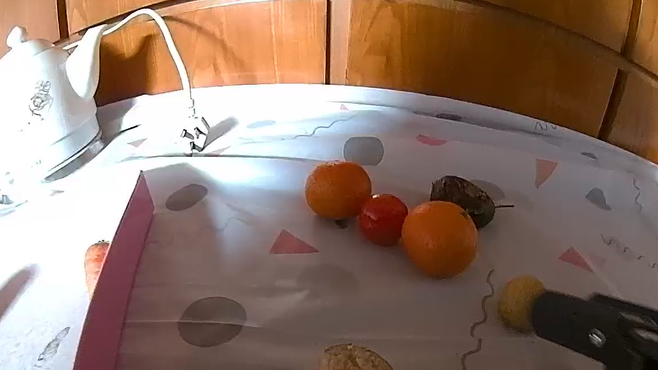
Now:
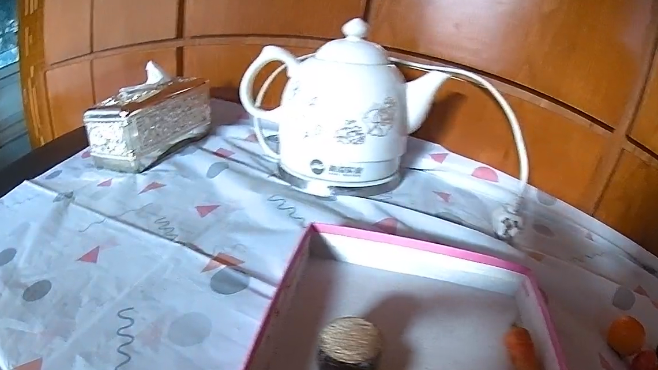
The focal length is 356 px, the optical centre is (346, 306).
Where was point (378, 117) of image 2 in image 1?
[34, 104]
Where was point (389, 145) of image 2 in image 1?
[59, 121]
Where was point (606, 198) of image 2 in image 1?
[354, 59]
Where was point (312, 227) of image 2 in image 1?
out of view
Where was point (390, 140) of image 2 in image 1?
[57, 117]
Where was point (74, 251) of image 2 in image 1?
out of view
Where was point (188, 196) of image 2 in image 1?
out of view
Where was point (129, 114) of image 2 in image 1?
out of view
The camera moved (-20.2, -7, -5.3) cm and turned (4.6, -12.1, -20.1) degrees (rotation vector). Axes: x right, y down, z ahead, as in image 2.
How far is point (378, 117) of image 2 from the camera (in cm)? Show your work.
In image 1: (34, 104)
Lens distortion: too large to triangulate
Depth ≈ 31.9 cm
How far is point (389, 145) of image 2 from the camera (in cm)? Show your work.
In image 1: (59, 121)
Lens distortion: too large to triangulate
Depth ≈ 34.7 cm
